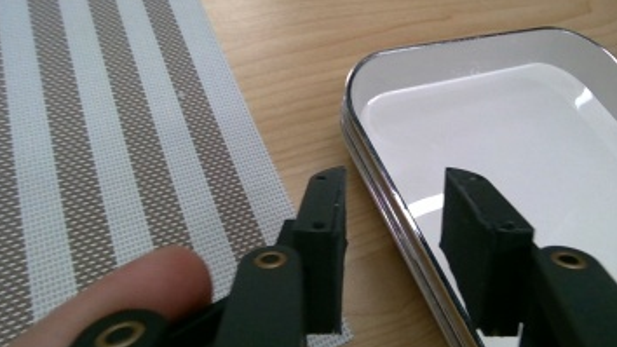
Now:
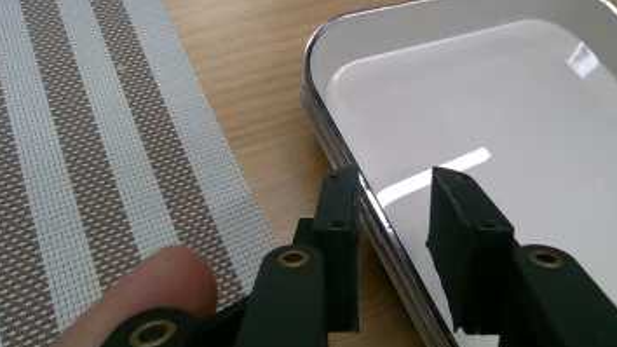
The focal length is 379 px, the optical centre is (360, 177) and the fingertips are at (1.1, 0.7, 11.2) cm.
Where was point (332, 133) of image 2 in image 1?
[372, 158]
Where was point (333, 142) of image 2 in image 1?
[373, 166]
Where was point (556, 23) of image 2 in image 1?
[561, 67]
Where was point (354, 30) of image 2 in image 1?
[388, 65]
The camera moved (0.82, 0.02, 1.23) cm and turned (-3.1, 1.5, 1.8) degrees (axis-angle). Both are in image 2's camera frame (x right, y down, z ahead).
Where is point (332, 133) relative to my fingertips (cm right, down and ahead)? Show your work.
Same point in image 1: (372, 158)
Lens distortion: small
Corrected for the turn = (372, 158) rotated by (3.1, -1.5, -1.8) degrees = (361, 137)
Shift in x = 361 − 332 = 29 px
Pixels from centre = 361 − 360 = 1 px
Depth = (focal length × move right − pixels from centre × move ahead) / shift = (379 × 0.82 − 1 × 1.23) / 29 = (310.78 − 1.23) / 29 = 309.55 / 29 = 10.7 cm
Right of the camera = (x − centre x) × depth / focal length = (332 − 360) × 10.7 / 379 = -0.8 cm
Down from the camera = (y − centre y) × depth / focal length = (133 − 177) × 10.7 / 379 = -1.2 cm
From the fingertips = (right, down, depth) − fingertips = (-0.8, -1.2, 10.7) − (1.1, 0.7, 11.2) = (-1.9, -1.9, -0.5) cm
Would closing now pinch that exact spot? no
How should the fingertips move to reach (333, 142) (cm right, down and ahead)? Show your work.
Same point in image 1: (373, 166)
Lens distortion: small
Corrected for the turn = (373, 166) rotated by (3.1, -1.5, -1.8) degrees = (362, 145)
Shift in x = 362 − 333 = 29 px
Pixels from centre = 362 − 360 = 2 px
Depth = (focal length × move right − pixels from centre × move ahead) / shift = (379 × 0.82 − 2 × 1.23) / 29 = (310.78 − 2.46) / 29 = 308.32 / 29 = 10.6 cm
Right of the camera = (x − centre x) × depth / focal length = (333 − 360) × 10.6 / 379 = -0.8 cm
Down from the camera = (y − centre y) × depth / focal length = (142 − 177) × 10.6 / 379 = -1.0 cm
From the fingertips = (right, down, depth) − fingertips = (-0.8, -1.0, 10.6) − (1.1, 0.7, 11.2) = (-1.9, -1.7, -0.6) cm
Would closing now pinch that exact spot? maybe
